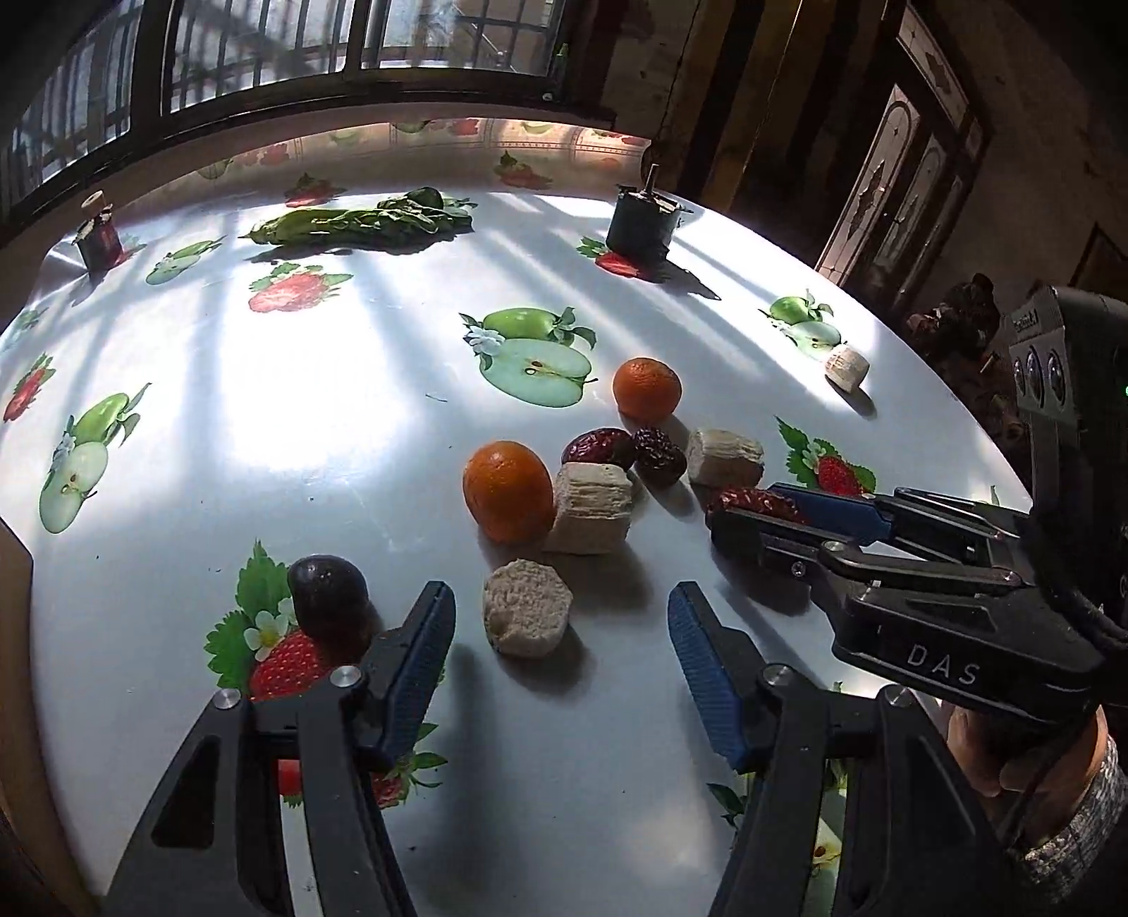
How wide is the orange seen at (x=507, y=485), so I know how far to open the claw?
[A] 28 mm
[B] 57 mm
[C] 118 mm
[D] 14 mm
[A] 28 mm
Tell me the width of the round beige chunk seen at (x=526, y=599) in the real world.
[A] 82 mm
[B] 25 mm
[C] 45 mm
[B] 25 mm
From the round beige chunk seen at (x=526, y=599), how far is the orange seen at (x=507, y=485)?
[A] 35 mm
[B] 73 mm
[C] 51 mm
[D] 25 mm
[A] 35 mm
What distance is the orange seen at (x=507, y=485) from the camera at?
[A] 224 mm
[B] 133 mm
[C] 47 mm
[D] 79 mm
[B] 133 mm
